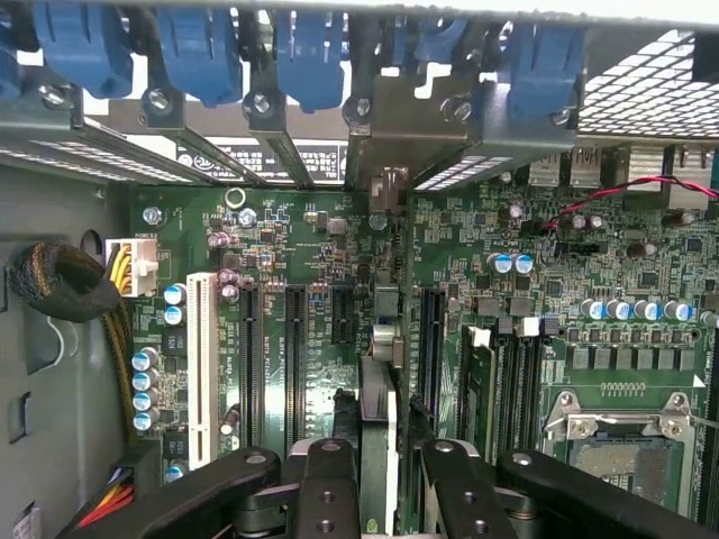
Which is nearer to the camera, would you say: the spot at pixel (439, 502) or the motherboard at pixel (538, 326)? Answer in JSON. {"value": "spot at pixel (439, 502)"}
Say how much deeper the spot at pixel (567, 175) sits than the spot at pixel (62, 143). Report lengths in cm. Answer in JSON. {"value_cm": 8.4}
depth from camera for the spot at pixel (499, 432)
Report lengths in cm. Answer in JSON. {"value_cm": 21.0}
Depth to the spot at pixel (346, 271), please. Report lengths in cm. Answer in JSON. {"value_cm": 20.1}
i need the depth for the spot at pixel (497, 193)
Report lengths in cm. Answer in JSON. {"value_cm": 20.1}
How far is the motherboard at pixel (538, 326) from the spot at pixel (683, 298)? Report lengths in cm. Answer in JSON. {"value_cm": 8.2}
